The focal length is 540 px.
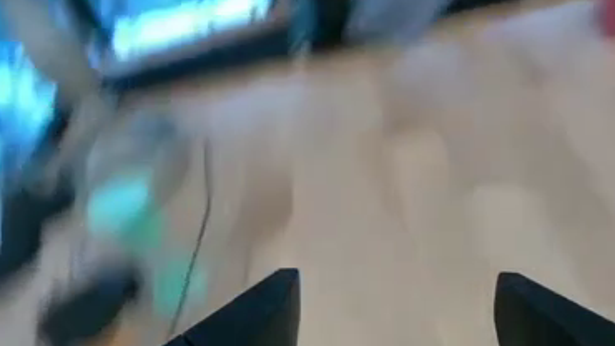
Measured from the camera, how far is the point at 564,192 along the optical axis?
1.273 feet

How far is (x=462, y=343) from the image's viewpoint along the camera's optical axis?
0.319m

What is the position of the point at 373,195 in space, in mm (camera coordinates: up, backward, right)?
(-19, -445, 55)

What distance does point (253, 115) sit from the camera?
0.597m

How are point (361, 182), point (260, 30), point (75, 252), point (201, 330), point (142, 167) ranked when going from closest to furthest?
point (201, 330), point (75, 252), point (361, 182), point (142, 167), point (260, 30)

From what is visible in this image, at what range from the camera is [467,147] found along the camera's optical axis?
0.457m

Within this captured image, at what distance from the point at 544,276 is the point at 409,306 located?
3.55 inches

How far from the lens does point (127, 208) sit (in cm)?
35.1

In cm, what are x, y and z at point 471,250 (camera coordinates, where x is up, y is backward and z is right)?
(-5.5, -37.2, 11.6)

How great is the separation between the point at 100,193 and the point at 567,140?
0.359m

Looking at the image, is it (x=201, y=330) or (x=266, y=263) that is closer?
(x=201, y=330)

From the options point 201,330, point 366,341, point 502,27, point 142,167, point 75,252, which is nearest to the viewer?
point 201,330

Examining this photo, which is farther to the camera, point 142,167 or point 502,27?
point 502,27

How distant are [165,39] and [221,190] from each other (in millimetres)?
362

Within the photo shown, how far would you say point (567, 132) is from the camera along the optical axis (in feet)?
1.431

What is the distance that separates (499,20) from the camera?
610mm

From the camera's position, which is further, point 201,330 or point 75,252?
point 75,252

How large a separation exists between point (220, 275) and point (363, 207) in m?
0.126

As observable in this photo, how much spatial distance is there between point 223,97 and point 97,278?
37.8 centimetres

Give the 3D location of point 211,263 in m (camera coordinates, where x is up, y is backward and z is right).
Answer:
(-0.073, -0.438, -0.076)

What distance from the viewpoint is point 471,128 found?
47.4 centimetres

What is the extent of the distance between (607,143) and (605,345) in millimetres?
400

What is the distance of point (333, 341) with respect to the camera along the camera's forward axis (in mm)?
347
